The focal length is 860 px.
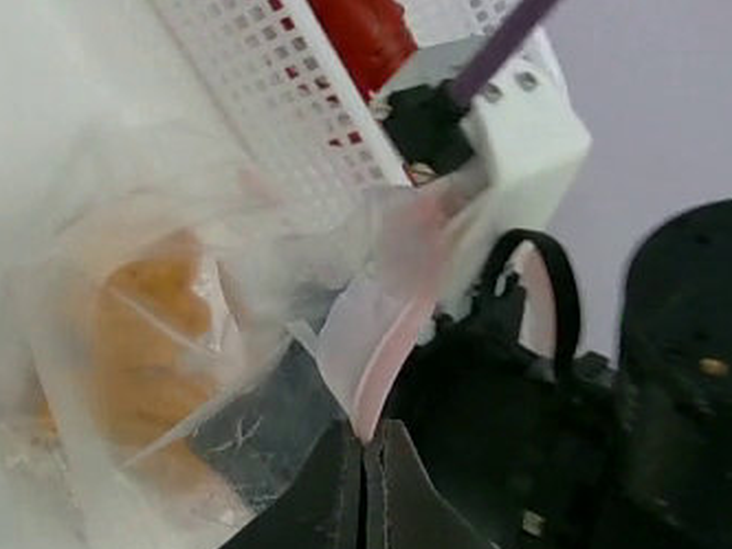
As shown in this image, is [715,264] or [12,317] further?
[12,317]

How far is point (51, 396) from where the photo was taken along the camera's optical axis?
341 millimetres

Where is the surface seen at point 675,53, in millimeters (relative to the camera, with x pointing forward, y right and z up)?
(707, 251, 178)

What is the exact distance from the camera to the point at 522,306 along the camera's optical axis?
0.847 feet

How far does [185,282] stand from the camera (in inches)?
15.62

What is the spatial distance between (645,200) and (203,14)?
0.419 meters

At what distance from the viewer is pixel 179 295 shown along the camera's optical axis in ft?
1.279

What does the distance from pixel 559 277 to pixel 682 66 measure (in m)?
0.533

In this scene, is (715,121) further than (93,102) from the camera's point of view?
Yes

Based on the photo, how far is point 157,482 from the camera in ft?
1.137

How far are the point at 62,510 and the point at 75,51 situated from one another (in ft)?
0.705

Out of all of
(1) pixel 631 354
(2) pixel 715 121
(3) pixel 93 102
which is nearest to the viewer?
(1) pixel 631 354

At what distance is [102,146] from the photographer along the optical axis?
41.4cm

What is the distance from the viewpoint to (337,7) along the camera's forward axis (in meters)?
0.507

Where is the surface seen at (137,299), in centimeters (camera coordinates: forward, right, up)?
(37.6, -10.0, -1.1)

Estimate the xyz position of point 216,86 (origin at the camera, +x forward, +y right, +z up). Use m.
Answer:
(0.472, -0.081, 0.101)

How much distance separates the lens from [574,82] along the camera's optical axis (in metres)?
0.757

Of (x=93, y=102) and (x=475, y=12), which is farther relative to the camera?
(x=475, y=12)

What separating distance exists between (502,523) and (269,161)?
0.304 m

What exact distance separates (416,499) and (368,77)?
0.443 meters

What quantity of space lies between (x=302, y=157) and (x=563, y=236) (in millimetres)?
356

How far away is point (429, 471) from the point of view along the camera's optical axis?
236 mm

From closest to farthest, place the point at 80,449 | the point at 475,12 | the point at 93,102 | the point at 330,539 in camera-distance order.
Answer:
the point at 330,539 → the point at 80,449 → the point at 93,102 → the point at 475,12
